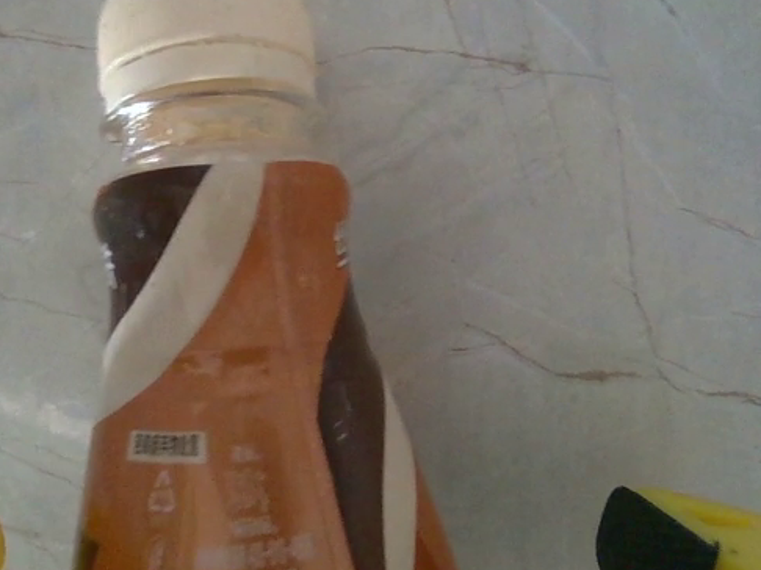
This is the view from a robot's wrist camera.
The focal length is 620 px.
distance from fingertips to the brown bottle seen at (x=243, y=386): 3.4 cm.
